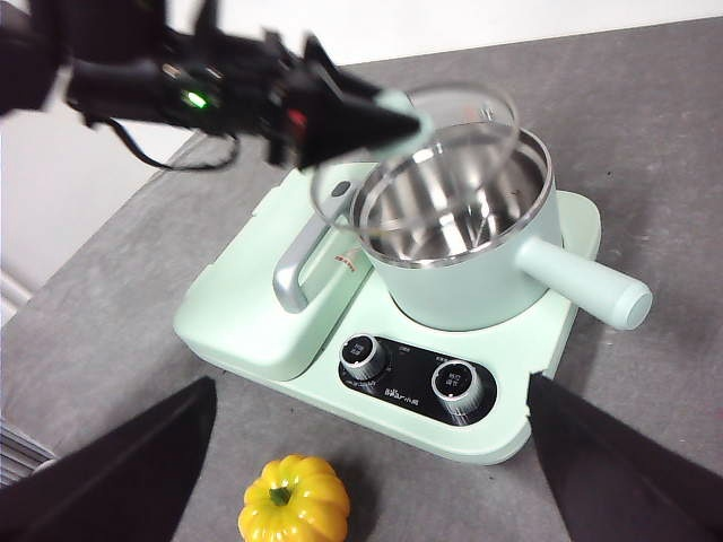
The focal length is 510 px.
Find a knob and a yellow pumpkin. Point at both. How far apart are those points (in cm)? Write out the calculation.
Knob: at (455, 381), depth: about 35.4 cm
Yellow pumpkin: at (297, 501), depth: about 36.7 cm
Offset in the image plane: about 14.3 cm
Depth offset = 36.7 - 35.4 = 1.3 cm
Distance = sqrt(offset in the image plane^2 + depth offset^2) = sqrt(14.3^2 + 1.3^2) = 14.4 cm
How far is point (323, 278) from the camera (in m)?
0.451
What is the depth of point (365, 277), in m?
0.486
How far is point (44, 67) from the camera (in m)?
0.290
